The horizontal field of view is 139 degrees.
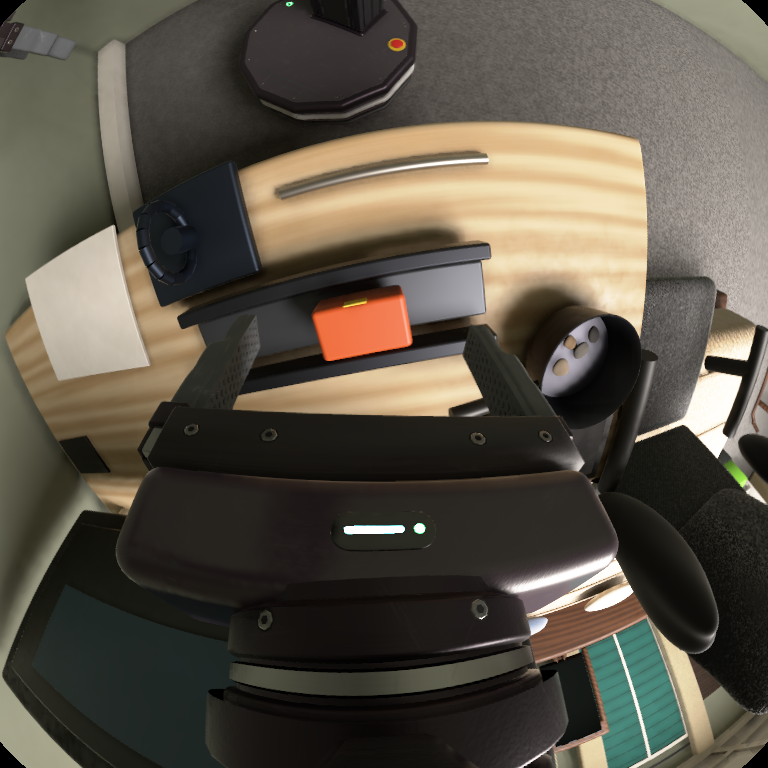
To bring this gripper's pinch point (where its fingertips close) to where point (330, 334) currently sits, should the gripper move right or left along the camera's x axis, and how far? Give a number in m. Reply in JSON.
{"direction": "left", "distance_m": 0.046}

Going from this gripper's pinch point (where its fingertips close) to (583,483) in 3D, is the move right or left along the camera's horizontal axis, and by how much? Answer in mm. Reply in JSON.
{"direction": "right", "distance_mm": 59}

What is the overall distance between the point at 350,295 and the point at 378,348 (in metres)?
0.070

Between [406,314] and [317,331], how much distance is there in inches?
3.76

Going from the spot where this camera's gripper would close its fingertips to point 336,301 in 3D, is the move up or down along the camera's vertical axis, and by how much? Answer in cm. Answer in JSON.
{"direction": "up", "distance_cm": 6.4}

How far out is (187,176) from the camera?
0.862 m

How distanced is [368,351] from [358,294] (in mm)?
66

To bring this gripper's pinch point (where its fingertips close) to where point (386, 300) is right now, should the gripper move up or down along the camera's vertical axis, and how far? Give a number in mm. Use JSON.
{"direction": "up", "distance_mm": 59}

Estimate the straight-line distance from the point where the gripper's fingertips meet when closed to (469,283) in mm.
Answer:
266

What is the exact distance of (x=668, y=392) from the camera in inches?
27.26

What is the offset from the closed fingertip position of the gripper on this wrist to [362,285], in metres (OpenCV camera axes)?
(-0.016, -0.096, 0.216)

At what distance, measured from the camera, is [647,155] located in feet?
2.555

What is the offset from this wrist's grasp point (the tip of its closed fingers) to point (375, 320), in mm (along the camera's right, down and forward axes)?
(2, -40, 161)

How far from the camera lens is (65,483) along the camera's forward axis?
1.858 feet

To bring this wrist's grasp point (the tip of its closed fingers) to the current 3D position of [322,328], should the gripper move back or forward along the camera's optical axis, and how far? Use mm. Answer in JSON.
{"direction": "forward", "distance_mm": 164}

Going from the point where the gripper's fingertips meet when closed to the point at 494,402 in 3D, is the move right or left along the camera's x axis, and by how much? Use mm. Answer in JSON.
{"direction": "right", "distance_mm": 58}

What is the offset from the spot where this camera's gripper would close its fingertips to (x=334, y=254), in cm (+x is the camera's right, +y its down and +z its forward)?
(-5.3, -14.1, 21.9)

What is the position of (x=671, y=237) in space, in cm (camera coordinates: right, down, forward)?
(138.3, -70.5, 95.5)

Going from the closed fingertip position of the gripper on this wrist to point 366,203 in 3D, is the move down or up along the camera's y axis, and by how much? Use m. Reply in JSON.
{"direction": "up", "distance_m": 0.198}

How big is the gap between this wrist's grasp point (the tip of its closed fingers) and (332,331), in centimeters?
17.5
